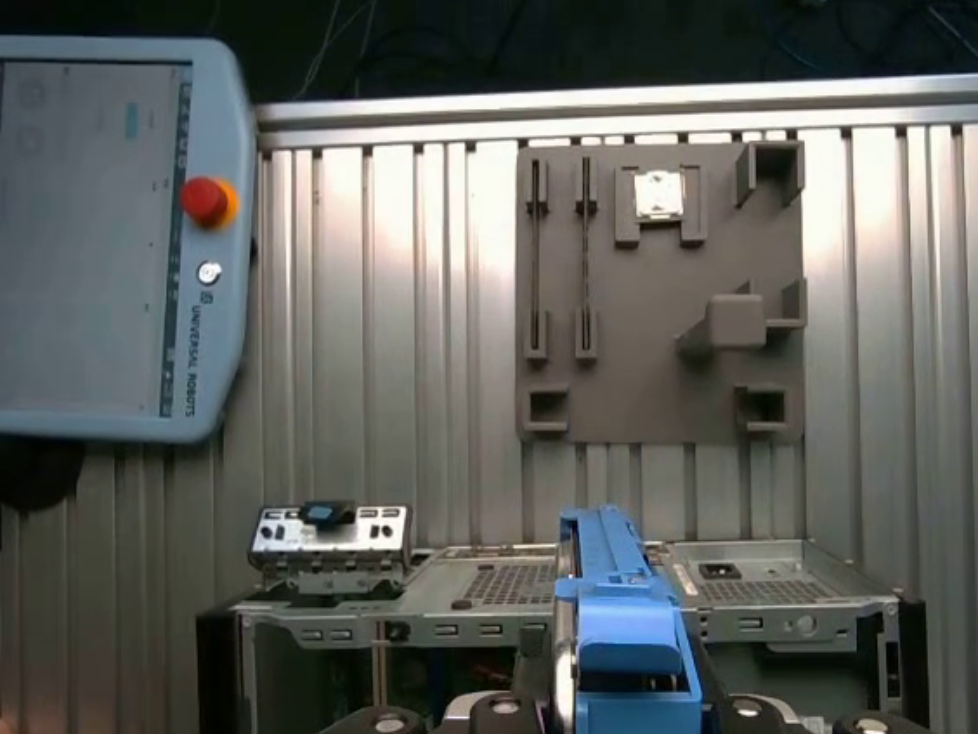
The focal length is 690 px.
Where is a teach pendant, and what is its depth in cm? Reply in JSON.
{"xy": [106, 229], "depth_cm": 50.1}
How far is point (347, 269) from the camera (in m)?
0.521
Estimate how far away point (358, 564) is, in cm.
38.7
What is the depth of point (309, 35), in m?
1.392
